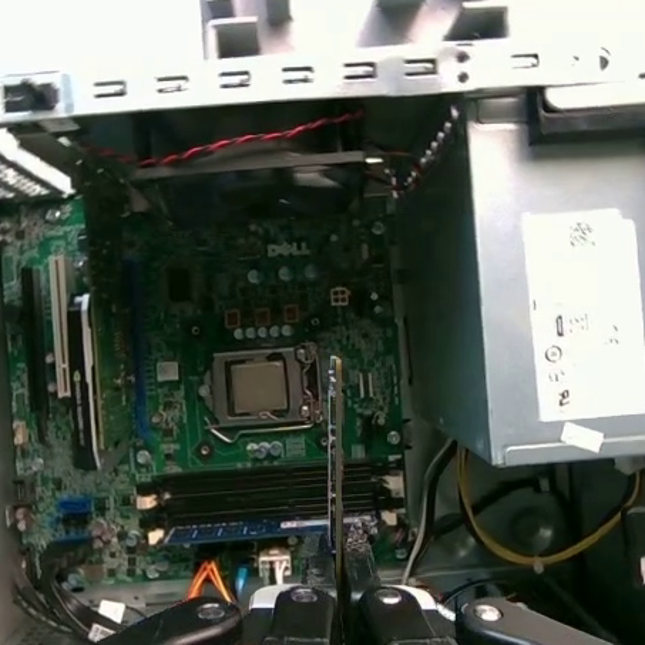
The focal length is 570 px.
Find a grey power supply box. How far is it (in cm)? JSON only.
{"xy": [550, 296], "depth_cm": 21.3}
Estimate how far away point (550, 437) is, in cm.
21.3
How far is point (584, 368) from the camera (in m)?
0.213
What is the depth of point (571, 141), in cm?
21.1
